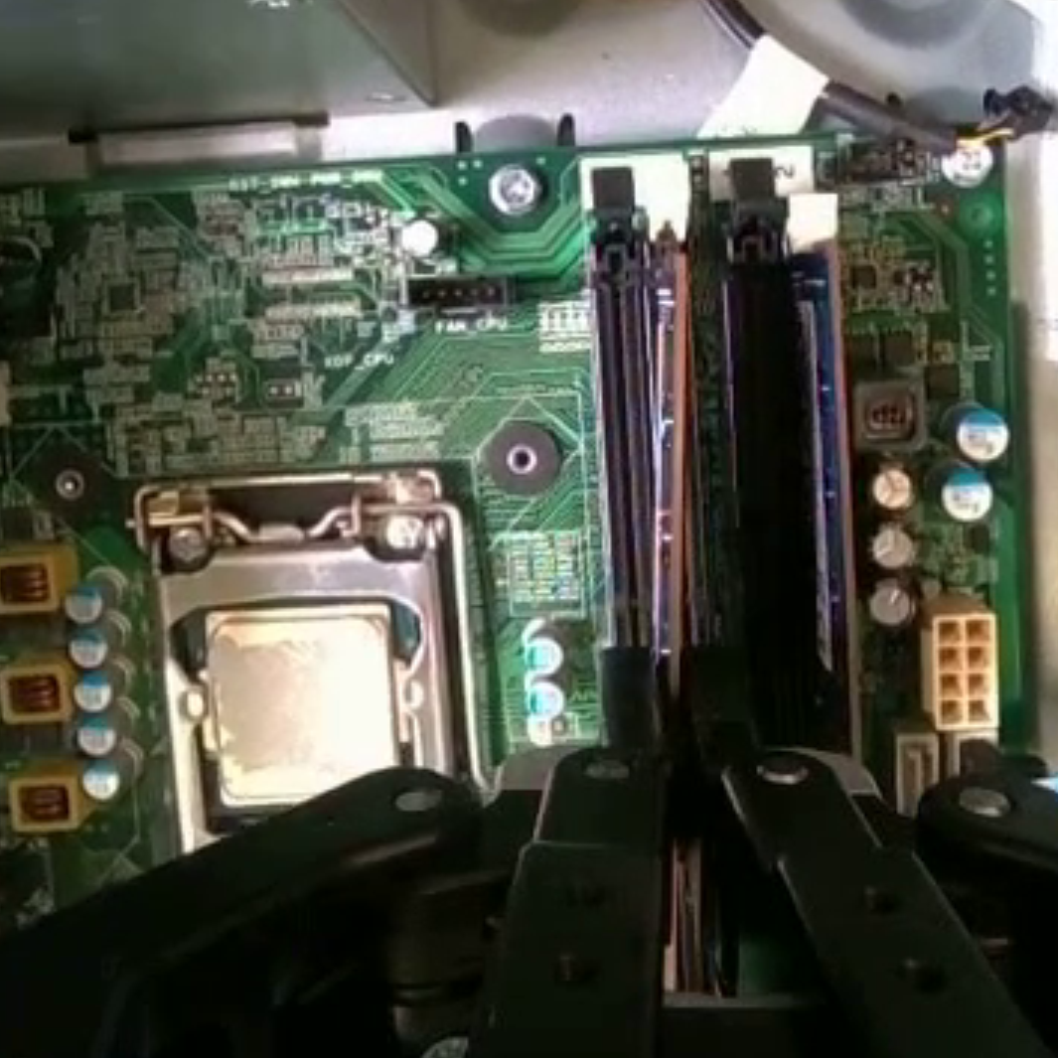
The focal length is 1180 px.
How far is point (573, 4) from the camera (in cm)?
19.6
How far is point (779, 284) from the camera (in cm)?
17.2
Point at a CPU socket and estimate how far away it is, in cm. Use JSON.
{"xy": [317, 600], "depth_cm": 19.0}
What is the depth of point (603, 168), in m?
0.176
